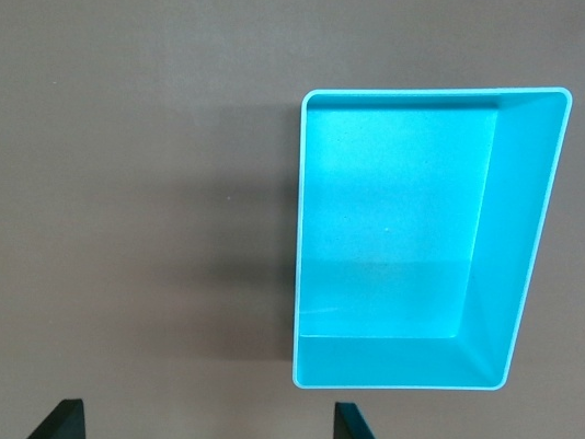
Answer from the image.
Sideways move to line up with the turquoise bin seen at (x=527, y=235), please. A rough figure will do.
right: 30 centimetres

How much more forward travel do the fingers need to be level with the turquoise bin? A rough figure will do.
27 centimetres

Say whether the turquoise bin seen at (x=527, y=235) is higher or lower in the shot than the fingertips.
higher

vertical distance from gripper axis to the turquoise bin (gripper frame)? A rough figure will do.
up: 5 centimetres

